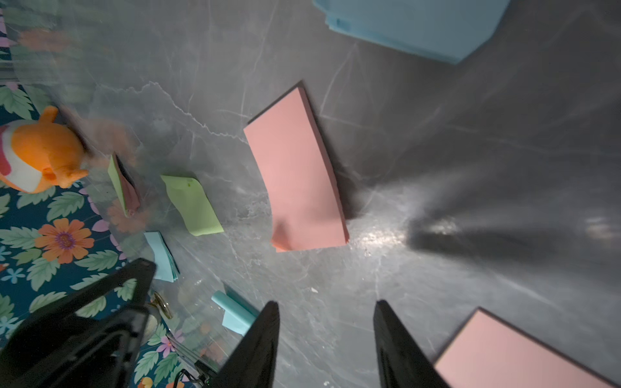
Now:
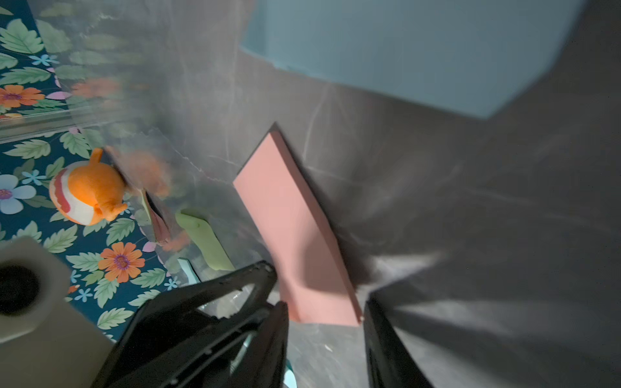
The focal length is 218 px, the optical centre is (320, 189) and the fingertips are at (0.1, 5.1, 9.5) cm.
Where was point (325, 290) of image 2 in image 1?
[321, 220]
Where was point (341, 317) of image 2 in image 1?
[331, 239]
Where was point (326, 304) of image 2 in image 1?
[319, 231]
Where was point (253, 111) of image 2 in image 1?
[279, 68]
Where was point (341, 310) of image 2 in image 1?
[332, 234]
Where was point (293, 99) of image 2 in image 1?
[321, 59]
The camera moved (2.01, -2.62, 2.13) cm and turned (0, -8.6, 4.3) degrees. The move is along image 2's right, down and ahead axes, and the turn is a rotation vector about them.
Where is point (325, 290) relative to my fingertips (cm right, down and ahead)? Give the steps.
Same point in image 1: (321, 220)
Lens distortion: small
Corrected for the turn = (321, 220) rotated by (0, 8.6, -4.3) degrees = (356, 219)
Shift in y = 219 − 290 = -71 px
Pixels from centre = 219 − 189 = 30 px
Depth = (focal length × move down − pixels from centre × move ahead) / shift = (218 × (-2.62) − 30 × 2.13) / (-71) = (-571.16 − 63.9) / (-71) = -635.06 / (-71) = 8.9 cm
Right of the camera ≈ 0.2 cm
Down from the camera ≈ 3.9 cm
Offset = (right, down, depth) − fingertips = (0.2, 3.9, 8.9) − (0.1, 5.1, 9.5) = (0.1, -1.2, -0.6) cm
Between the fingers? maybe
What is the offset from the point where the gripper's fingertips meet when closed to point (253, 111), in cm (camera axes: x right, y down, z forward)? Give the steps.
Same point in image 1: (279, 68)
Lens distortion: small
Corrected for the turn = (279, 68) rotated by (0, 8.6, -4.3) degrees = (303, 73)
Shift in x = 303 − 253 = 50 px
Pixels from centre = 303 − 320 = -17 px
Depth = (focal length × move right − pixels from centre × move ahead) / shift = (218 × 2.01 − (-17) × 2.13) / 50 = (438.18 − (-36.21)) / 50 = 474.39 / 50 = 9.5 cm
Right of the camera ≈ -2.9 cm
Down from the camera ≈ -3.2 cm
Offset = (right, down, depth) − fingertips = (-2.9, -3.2, 9.5) − (0.1, 5.1, 9.5) = (-3.0, -8.3, 0.0) cm
Between the fingers? no
